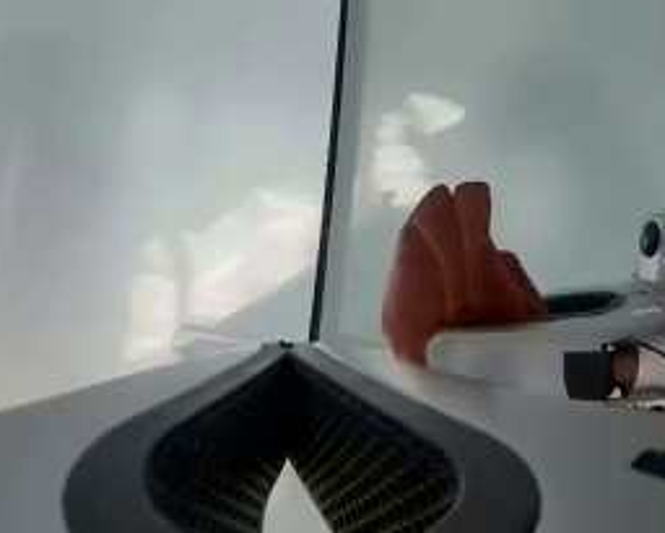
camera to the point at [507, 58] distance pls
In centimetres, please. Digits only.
87.8
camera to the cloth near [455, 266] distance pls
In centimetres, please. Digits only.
19.2
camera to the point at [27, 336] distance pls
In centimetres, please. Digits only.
70.0
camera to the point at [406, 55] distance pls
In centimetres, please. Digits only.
84.7
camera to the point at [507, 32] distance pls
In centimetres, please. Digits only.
86.9
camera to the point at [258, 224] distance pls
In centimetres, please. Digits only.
71.5
